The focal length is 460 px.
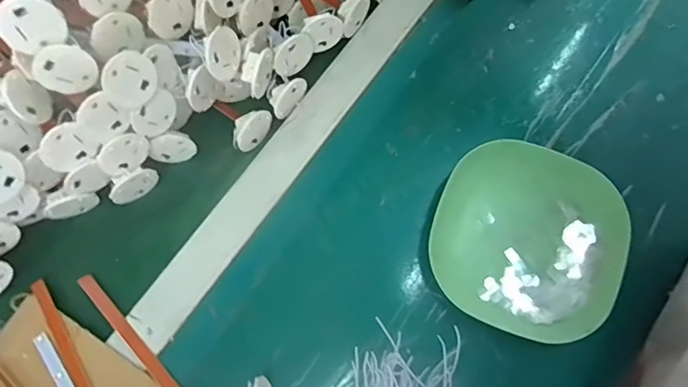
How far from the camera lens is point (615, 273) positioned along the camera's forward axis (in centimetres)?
34.4

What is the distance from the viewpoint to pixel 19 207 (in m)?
0.360

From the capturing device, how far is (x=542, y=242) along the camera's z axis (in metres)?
0.367

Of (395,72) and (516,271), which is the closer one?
(516,271)

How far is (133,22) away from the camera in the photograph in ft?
1.170

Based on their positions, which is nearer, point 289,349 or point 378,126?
point 289,349

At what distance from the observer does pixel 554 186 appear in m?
0.365

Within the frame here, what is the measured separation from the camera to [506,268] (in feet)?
1.194

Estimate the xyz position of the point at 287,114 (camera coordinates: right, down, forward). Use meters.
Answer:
(-0.049, -0.070, 0.409)

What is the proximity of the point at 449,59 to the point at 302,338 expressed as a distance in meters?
0.269

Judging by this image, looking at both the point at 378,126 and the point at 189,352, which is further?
the point at 378,126

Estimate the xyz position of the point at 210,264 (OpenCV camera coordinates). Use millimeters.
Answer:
(-107, 57, 376)

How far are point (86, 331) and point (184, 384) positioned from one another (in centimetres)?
9.0

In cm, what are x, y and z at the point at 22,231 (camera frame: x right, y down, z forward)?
(-25.5, 3.0, 37.8)

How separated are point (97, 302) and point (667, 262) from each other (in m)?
0.457

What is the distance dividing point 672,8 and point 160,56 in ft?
1.492

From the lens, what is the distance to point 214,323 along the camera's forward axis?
364mm

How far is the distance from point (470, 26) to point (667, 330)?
0.298m

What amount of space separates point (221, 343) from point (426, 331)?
0.520ft

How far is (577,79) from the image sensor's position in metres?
0.405

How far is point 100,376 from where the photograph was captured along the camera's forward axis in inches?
13.85
